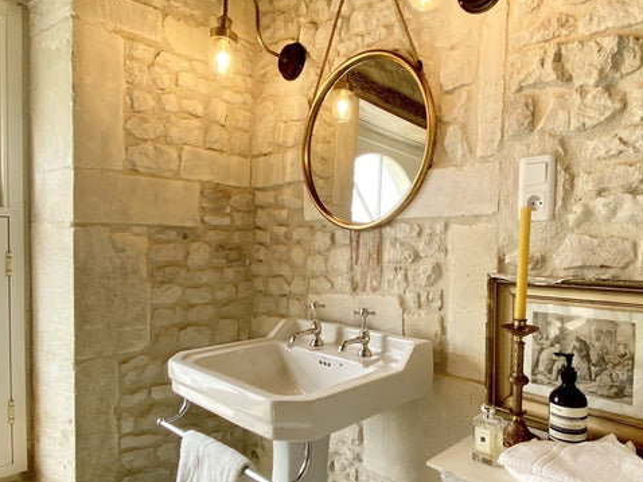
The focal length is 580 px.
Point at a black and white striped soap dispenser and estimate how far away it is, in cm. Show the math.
Location: (568, 407)
Edges: (566, 353), (568, 442)
Apparent size = √((568 − 566)² + (442 − 353)²) = 89 px
True size ≈ 17.5 cm
Depth = focal length × true size / apparent size = 580 × 17.5 / 89 = 114.0 cm
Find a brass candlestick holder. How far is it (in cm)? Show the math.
Location: (518, 384)
Edges: (514, 444), (518, 319)
Apparent size = √((518 − 514)² + (444 − 319)²) = 125 px
True size ≈ 25.6 cm
Depth = focal length × true size / apparent size = 580 × 25.6 / 125 = 118.8 cm
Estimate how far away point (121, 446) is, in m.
1.702
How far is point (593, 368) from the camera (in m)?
1.226
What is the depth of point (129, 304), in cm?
172.2
